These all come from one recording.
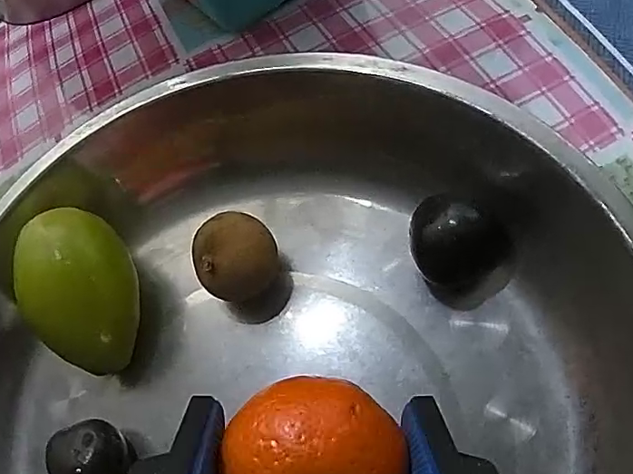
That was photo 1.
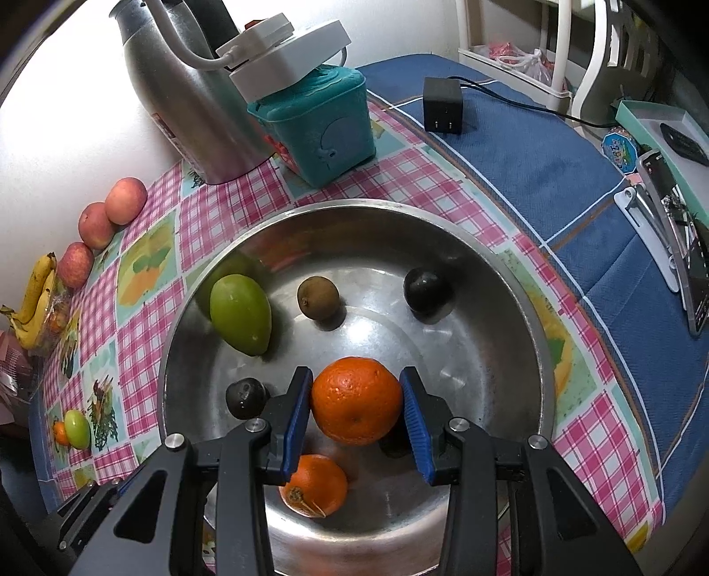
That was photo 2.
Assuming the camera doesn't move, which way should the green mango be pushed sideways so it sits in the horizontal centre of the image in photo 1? right
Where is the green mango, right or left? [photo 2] left
